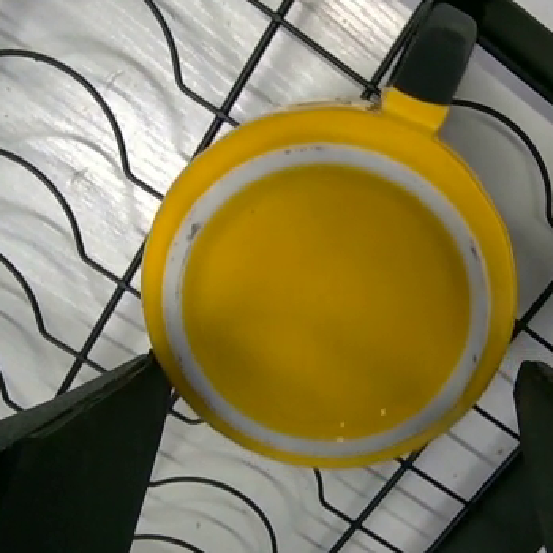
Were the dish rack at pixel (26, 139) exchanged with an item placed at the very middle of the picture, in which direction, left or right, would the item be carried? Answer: left
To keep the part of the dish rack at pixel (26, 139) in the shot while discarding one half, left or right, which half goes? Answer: right
